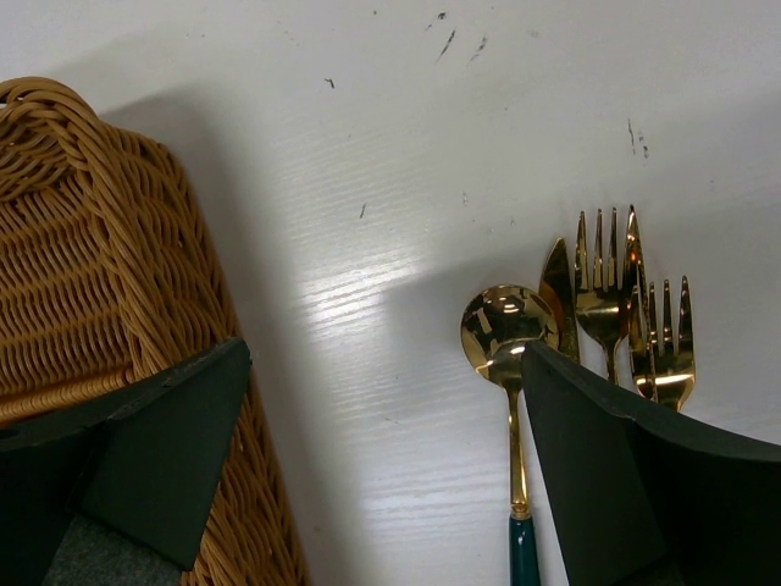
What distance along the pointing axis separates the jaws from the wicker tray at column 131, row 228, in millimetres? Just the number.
52
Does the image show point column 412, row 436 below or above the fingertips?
below
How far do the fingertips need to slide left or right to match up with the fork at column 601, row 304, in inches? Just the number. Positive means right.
3.4
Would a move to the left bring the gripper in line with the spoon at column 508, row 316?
no
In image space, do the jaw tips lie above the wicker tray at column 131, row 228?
no
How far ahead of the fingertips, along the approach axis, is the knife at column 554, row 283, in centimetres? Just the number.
4.8
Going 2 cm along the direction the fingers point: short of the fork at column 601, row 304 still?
yes
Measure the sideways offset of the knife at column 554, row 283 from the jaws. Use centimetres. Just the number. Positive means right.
6.9
